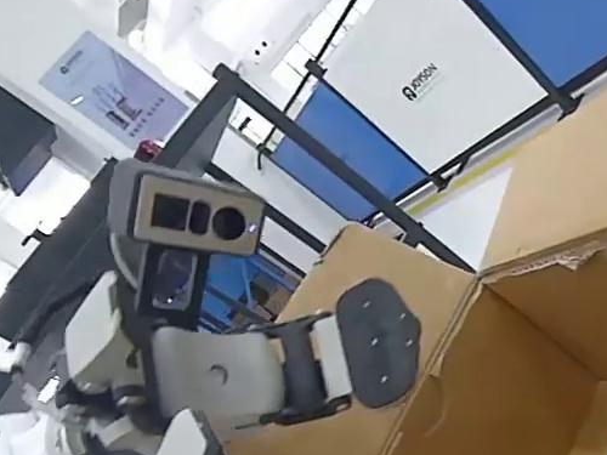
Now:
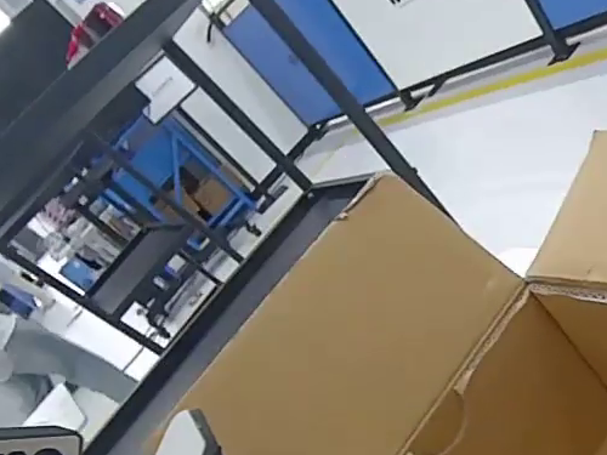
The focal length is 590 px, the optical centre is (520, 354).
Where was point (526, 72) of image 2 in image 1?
[540, 131]
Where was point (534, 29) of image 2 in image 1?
[539, 92]
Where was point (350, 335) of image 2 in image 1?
hidden
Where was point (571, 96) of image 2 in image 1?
hidden
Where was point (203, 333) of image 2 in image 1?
hidden
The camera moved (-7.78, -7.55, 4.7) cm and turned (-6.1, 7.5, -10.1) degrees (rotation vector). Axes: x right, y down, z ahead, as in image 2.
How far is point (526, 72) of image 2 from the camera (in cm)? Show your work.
Same point in image 1: (540, 131)
Lens distortion: too large to triangulate
Depth ~ 300.5 cm
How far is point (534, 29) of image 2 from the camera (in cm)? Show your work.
Same point in image 1: (539, 92)
Lens distortion: too large to triangulate
Depth ~ 291.2 cm
